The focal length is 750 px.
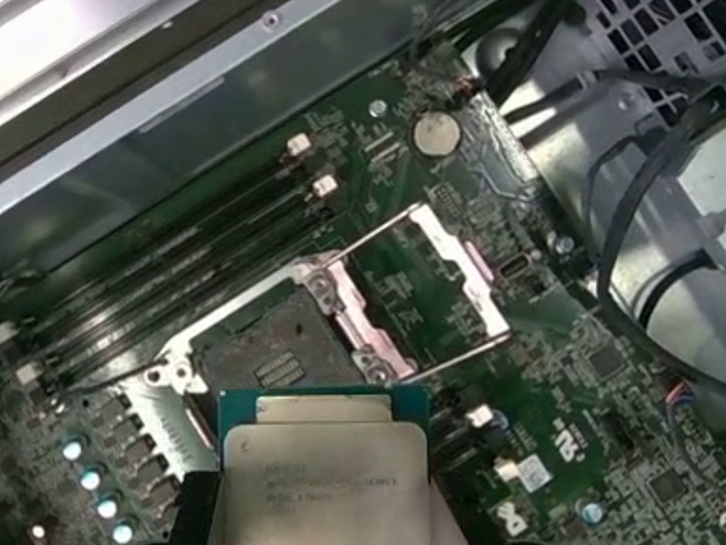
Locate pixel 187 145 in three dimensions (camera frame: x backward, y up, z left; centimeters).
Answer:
(-26.8, 4.7, 6.5)

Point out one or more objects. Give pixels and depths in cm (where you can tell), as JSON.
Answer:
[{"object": "cpu cover", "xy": [442, 290], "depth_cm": 33.2}, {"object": "thin locking lever", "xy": [448, 363]}]

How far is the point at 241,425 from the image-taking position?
0.157 metres

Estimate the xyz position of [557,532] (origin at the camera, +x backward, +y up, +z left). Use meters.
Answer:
(-0.336, -0.111, -0.082)

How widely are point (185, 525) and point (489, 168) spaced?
0.238 metres

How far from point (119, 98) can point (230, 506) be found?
9.8 centimetres

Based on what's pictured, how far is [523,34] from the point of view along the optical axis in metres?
0.343

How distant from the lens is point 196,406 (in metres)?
0.319

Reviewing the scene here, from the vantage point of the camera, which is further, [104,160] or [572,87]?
[572,87]

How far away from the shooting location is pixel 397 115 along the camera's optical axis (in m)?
0.330

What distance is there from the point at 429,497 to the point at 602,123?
9.68 inches

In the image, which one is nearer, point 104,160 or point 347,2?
point 347,2

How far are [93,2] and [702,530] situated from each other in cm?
36.3

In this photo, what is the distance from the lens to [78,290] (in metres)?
0.316

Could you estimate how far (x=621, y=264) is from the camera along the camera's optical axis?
352 mm

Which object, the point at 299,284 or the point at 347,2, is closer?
the point at 347,2

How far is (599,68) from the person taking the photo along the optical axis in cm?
35.5

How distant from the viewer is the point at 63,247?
0.312m
